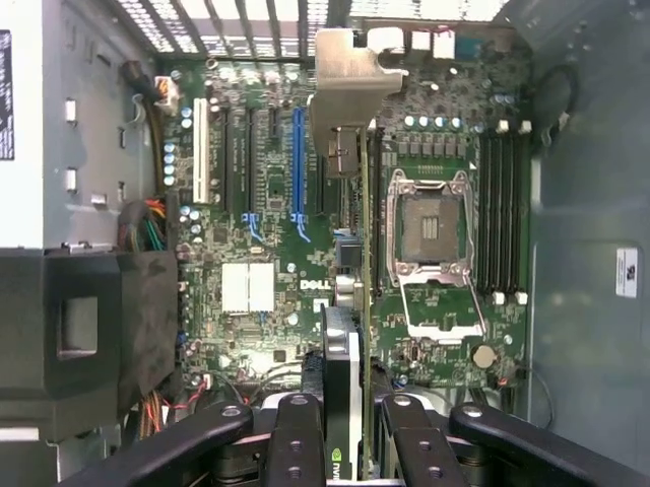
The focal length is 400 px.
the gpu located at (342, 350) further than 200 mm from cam Nope
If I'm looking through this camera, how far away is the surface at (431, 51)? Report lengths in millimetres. 323 mm
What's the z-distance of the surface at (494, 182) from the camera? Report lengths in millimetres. 352 mm
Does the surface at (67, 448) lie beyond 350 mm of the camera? Nope
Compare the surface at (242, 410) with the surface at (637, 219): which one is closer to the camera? The surface at (242, 410)
